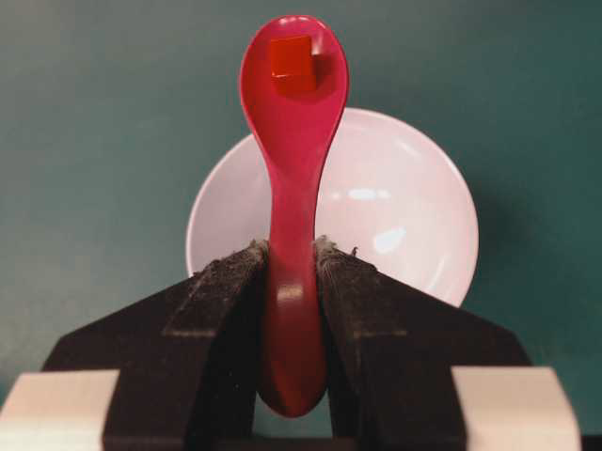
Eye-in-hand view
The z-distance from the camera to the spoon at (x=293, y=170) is 0.170 metres.
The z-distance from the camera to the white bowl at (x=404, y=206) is 0.369 metres.
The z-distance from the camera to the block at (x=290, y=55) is 0.175 metres.
